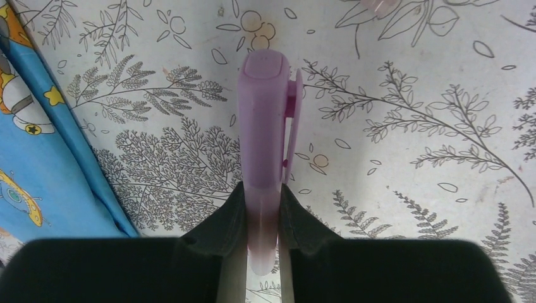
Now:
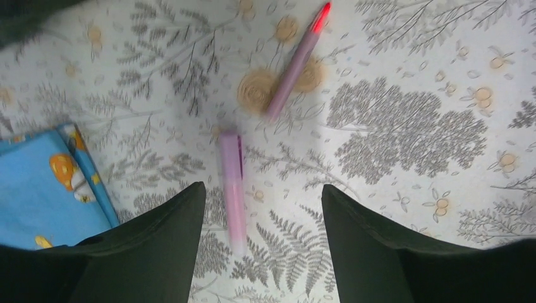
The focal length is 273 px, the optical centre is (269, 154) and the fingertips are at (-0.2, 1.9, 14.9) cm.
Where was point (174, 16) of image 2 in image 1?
out of view
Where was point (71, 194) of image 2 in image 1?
[9, 120]
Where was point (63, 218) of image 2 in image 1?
[17, 152]
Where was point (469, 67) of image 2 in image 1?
out of view
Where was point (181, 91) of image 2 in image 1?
out of view
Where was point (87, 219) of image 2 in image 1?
[42, 161]
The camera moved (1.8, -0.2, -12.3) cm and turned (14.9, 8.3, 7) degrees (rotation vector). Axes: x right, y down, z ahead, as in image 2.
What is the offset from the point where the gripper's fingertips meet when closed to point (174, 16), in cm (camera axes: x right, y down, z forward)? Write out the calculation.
Match in image 1: out of view, so can't triangulate
Estimated depth ≈ 22.6 cm
Right of the camera ≈ -7.9 cm
Down from the camera ≈ -11.6 cm
Offset = (right, down, depth) - fingertips = (-7.9, -11.6, 22.6) - (-0.2, 1.9, 14.9) = (-7.7, -13.5, 7.7) cm
Is that point where the fingertips would close? no
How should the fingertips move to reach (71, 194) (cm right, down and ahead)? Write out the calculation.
Match in image 1: (9, 120)
Lens distortion: small
Without the rotation = (9, 120) rotated by (-14.9, -8.3, -7) degrees = (-83, 233)
Disparity in x = -83 - 71 = -154 px
Pixels from centre = -83 - 269 = -352 px
Depth = (focal length × move right - pixels from centre × move ahead) / disparity = (273 × 1.8 - (-352) × (-12.3)) / (-154) = (491.4 - 4329.6) / (-154) = -3838.2 / (-154) = 24.9 cm
Right of the camera ≈ -18.4 cm
Down from the camera ≈ 3.7 cm
Offset = (right, down, depth) - fingertips = (-18.4, 3.7, 24.9) - (-0.2, 1.9, 14.9) = (-18.2, 1.8, 10.0) cm
Is that point where the fingertips would close? no
